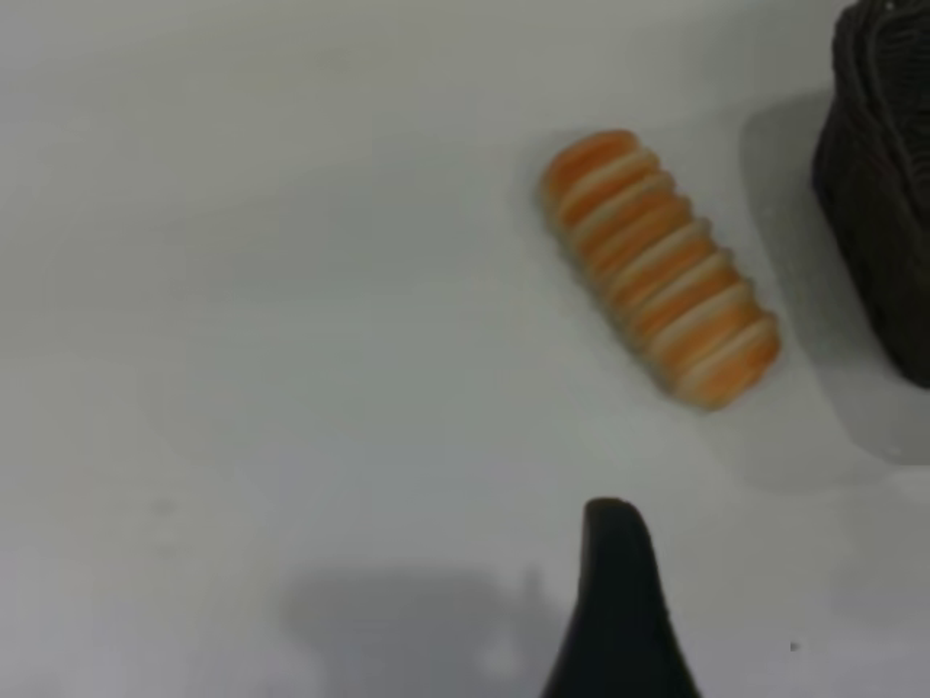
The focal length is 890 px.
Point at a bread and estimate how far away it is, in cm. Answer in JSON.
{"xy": [661, 287], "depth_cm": 41.7}
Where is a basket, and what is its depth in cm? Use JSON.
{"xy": [878, 191], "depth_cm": 38.8}
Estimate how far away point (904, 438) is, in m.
0.441
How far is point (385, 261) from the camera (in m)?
0.455
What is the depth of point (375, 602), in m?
0.409
